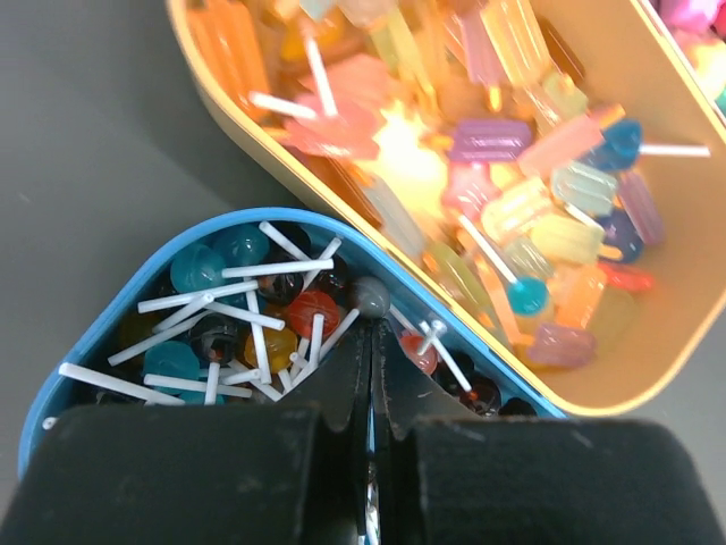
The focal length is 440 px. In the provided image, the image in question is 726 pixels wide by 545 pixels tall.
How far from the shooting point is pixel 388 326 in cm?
13.5

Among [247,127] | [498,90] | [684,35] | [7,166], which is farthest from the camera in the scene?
[684,35]

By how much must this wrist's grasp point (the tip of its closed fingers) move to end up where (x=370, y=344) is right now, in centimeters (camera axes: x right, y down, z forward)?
(-0.1, 0.0, -3.0)

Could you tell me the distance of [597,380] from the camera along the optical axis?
0.154 metres

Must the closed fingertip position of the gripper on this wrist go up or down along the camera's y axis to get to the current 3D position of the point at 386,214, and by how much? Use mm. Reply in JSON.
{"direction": "up", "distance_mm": 38}

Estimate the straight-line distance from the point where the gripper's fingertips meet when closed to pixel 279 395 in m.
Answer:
0.040

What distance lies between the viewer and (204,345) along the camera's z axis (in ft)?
0.379

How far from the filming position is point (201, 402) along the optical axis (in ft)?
0.383

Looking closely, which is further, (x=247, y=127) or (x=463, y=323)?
(x=463, y=323)

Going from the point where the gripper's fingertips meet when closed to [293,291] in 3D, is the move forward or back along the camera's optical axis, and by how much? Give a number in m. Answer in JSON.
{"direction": "back", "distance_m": 0.029}

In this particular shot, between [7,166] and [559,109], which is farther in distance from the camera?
[559,109]

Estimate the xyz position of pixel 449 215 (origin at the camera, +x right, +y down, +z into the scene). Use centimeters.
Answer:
(2.8, -2.0, 15.2)

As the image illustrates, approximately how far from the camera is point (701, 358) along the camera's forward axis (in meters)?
0.215

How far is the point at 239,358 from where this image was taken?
0.122m

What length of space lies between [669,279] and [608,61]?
8.3cm

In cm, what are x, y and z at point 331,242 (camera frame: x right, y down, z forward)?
(-1.0, -0.8, 11.8)

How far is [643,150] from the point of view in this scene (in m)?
0.153

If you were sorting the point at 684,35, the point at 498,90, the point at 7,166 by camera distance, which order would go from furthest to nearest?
1. the point at 684,35
2. the point at 498,90
3. the point at 7,166

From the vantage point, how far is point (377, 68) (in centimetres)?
13.0

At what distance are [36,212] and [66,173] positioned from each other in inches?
0.54

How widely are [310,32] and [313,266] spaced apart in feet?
0.196

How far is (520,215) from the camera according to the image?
160mm

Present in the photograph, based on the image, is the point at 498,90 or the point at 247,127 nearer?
the point at 247,127

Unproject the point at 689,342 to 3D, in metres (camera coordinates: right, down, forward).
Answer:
(0.108, 0.023, 0.147)

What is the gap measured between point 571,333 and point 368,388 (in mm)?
103

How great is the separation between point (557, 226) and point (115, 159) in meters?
0.149

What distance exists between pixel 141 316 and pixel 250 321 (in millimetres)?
28
